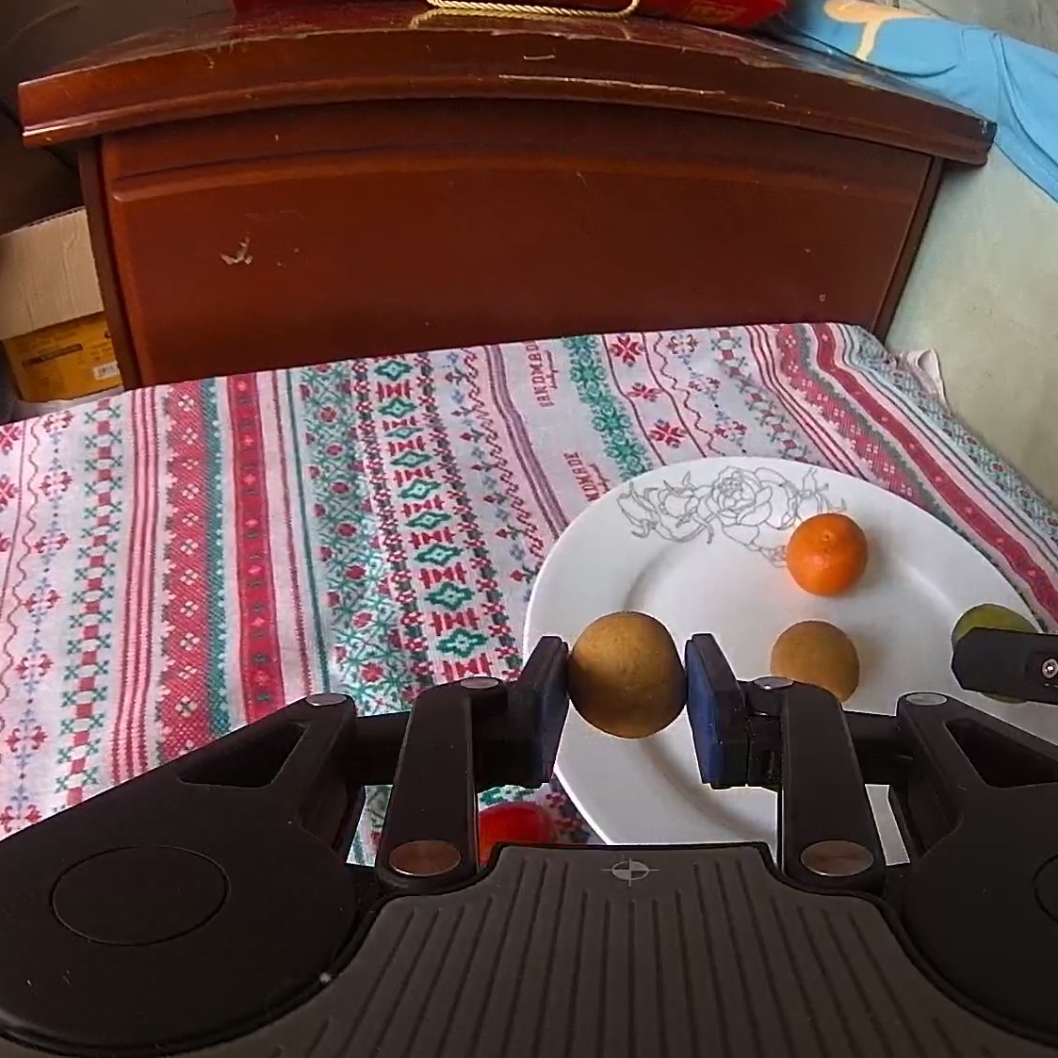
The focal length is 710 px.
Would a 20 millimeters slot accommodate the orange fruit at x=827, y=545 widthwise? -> No.
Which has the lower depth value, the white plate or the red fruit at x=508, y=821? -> The red fruit.
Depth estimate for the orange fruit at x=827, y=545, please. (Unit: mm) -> Approximately 250 millimeters.
